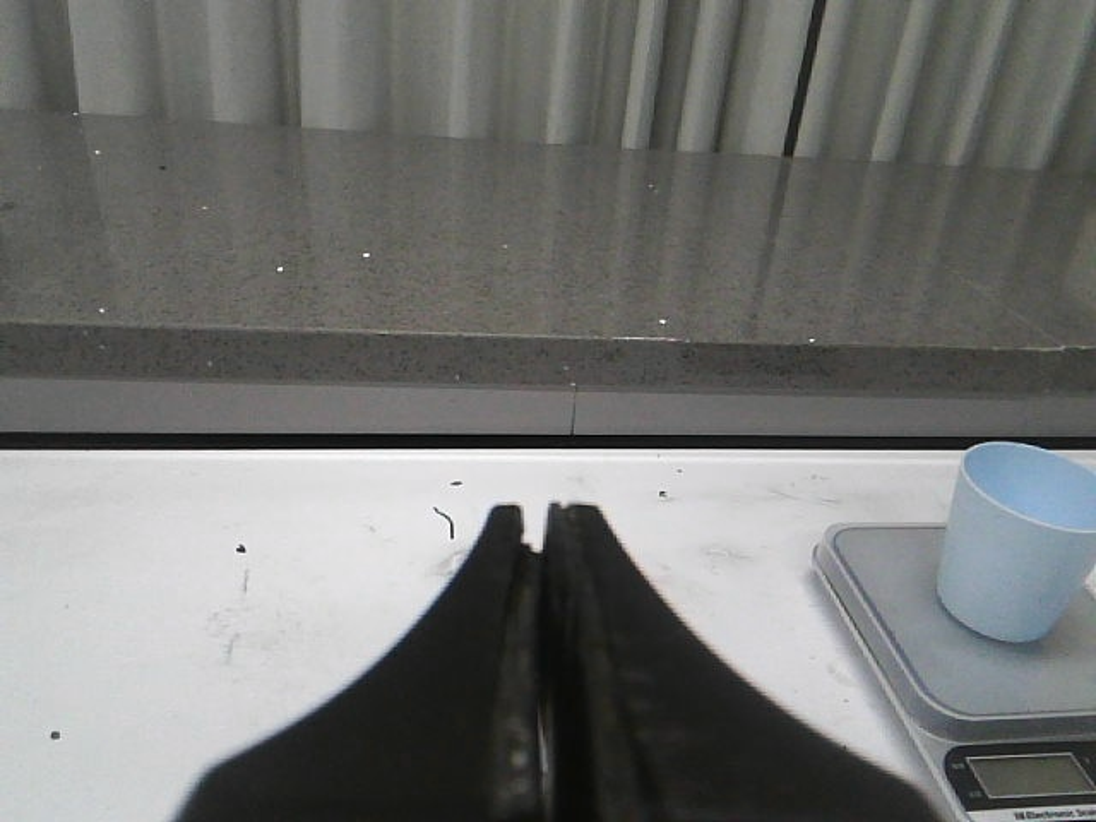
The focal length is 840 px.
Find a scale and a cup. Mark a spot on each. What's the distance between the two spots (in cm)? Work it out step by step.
Scale: at (959, 660), depth ≈ 42.4 cm
Cup: at (1014, 542), depth ≈ 40.1 cm
Offset across the image ≈ 6.5 cm
Depth offset = 42.4 − 40.1 = 2.3 cm
Distance = √(offset across the image² + depth offset²) = √(6.5² + 2.3²) = 6.9 cm
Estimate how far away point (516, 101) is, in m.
1.13
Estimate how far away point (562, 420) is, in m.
0.62
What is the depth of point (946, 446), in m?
0.68
